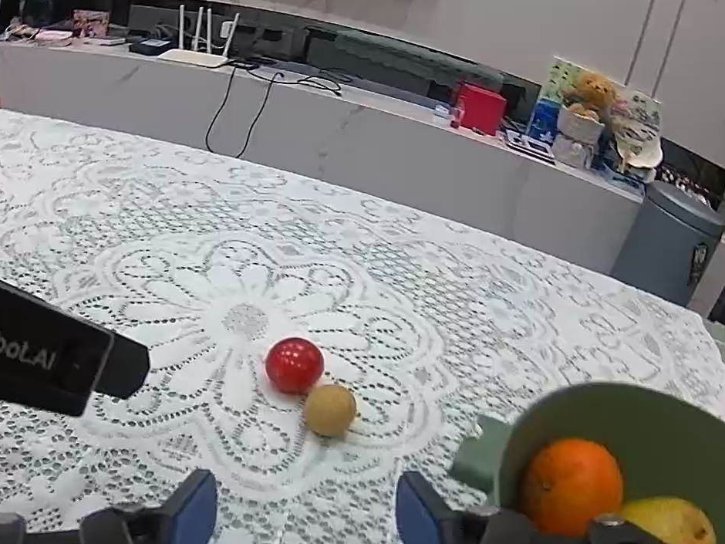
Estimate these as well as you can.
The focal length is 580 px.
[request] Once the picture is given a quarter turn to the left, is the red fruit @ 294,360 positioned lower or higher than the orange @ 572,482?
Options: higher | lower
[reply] lower
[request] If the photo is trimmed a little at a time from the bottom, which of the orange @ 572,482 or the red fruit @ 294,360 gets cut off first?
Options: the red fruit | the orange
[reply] the orange
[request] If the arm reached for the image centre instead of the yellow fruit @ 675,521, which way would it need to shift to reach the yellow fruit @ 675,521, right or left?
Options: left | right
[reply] right
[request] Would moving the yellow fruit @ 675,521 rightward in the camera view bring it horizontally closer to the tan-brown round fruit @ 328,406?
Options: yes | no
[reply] no
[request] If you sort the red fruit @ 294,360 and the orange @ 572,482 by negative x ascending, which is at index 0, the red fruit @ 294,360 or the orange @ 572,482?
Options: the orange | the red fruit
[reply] the orange
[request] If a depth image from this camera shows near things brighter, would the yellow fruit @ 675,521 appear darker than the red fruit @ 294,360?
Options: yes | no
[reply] no
